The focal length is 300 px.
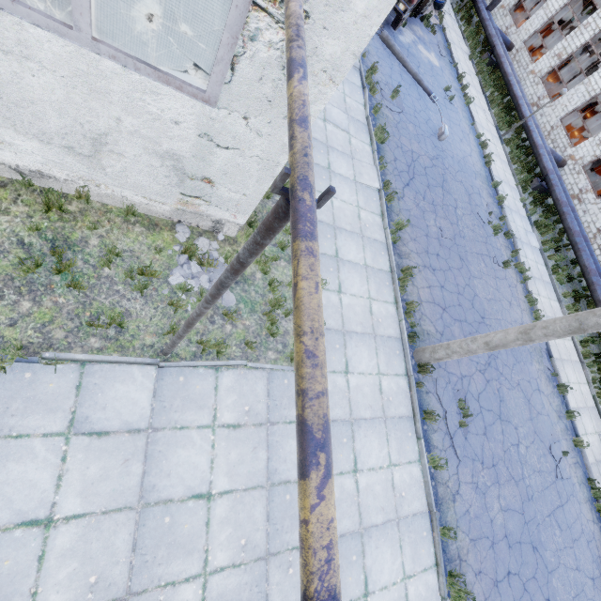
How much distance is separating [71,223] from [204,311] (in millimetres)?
3753

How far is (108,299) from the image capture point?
4922 millimetres

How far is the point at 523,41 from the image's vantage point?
2541cm

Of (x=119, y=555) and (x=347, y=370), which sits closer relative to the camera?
(x=119, y=555)

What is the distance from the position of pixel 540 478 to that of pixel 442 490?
4.79 meters

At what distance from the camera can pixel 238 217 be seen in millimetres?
5902

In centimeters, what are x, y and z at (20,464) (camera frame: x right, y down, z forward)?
(-356, 208, 381)

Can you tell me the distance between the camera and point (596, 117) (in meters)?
31.6

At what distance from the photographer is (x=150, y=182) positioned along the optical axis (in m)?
4.96

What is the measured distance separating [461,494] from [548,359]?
331 inches

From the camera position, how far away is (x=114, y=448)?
14.1 feet

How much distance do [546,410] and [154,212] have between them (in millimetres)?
14119

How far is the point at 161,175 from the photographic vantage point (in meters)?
4.81

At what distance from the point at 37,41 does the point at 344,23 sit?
314cm

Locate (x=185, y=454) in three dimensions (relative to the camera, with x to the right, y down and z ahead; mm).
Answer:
(-1824, 2450, 4766)

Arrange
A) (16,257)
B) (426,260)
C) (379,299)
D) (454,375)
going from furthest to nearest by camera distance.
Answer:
(426,260) > (454,375) > (379,299) > (16,257)

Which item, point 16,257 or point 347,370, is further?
point 347,370

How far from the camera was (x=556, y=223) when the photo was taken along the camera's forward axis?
18.9 metres

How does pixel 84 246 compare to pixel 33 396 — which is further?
pixel 84 246

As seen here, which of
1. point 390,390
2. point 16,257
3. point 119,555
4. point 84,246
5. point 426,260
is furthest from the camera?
point 426,260

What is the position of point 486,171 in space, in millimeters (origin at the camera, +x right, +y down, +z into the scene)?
(9915, -6868, 15984)

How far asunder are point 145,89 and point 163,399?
4.32m

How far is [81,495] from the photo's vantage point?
400 cm
